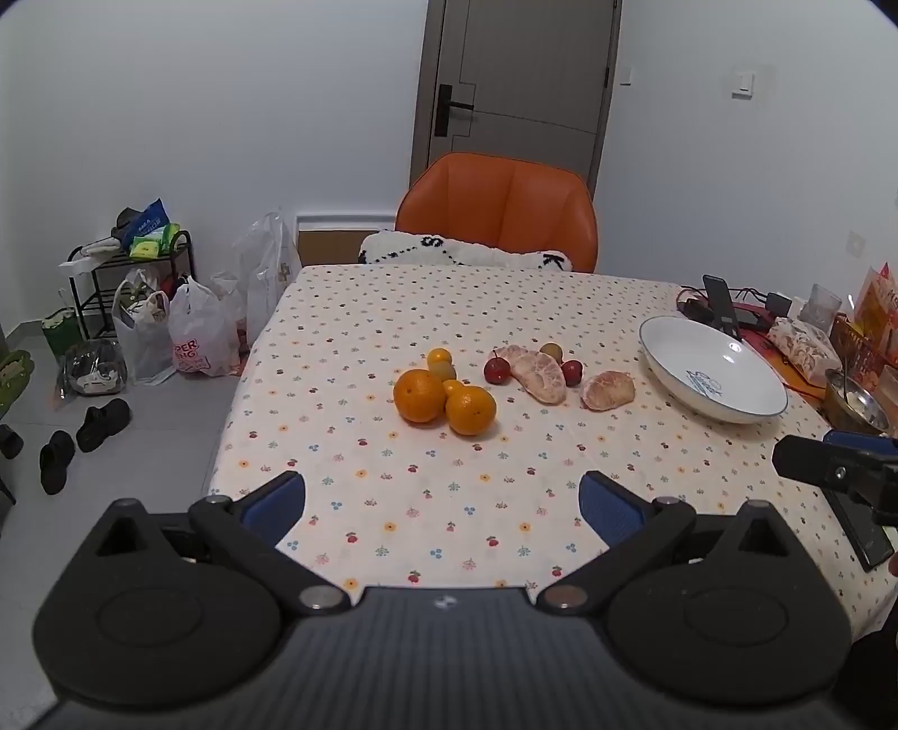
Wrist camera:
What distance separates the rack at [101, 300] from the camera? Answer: 1550 mm.
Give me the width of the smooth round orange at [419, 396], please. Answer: 41 mm.
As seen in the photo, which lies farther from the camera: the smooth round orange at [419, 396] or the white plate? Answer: The white plate.
